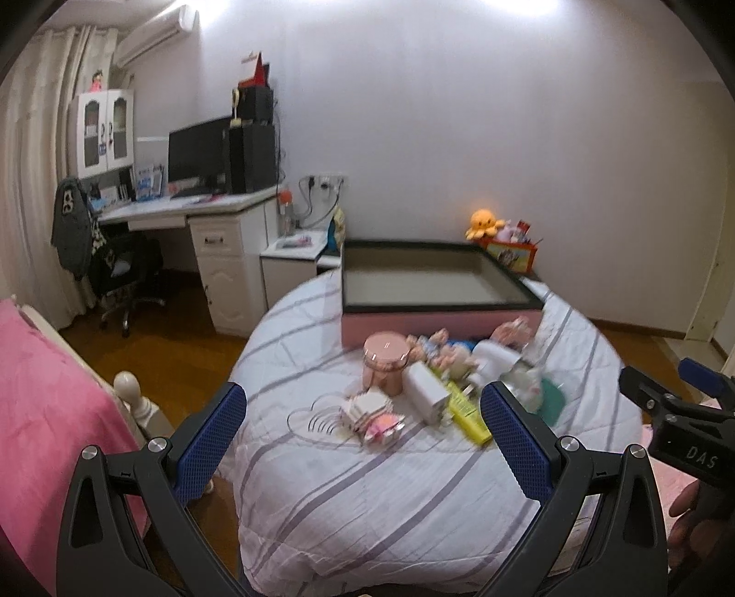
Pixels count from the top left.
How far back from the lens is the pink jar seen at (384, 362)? Its depth is about 25.3 centimeters.
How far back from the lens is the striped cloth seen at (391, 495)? Its depth is about 17.8 centimeters.
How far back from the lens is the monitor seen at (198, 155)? Its depth is about 133.2 centimeters.
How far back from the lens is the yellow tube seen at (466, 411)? Its depth is about 24.1 centimeters.
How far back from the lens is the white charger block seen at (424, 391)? Its depth is about 23.8 centimeters.
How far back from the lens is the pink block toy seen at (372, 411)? Its depth is about 22.7 centimeters.
